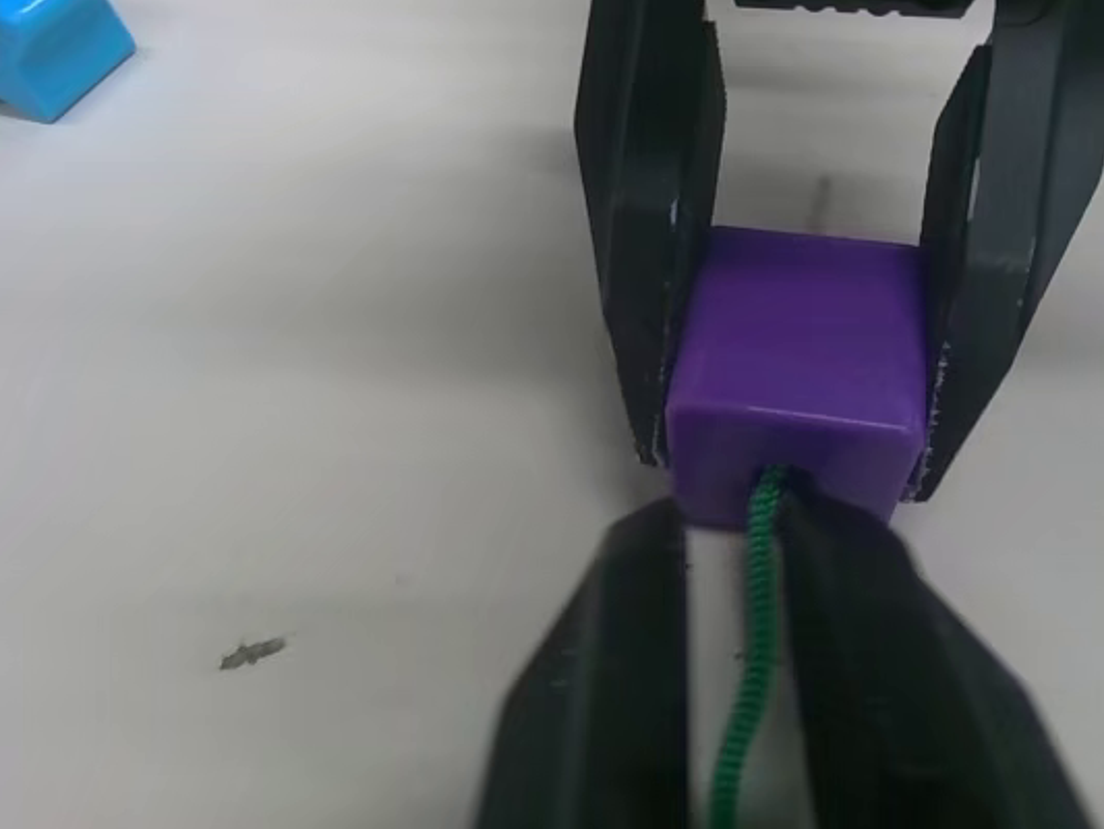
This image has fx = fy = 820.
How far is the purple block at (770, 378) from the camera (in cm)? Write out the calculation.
Physical span: about 2.8 cm
Edge pixels: (674, 378), (924, 378)
Apparent span = 924 - 674 = 250 px
Distance from the camera = focal length * physical span / apparent span = 820 * 2.8 / 250 = 9.2 cm
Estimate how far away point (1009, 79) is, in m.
0.09
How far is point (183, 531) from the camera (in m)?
0.10
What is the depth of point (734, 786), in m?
0.08
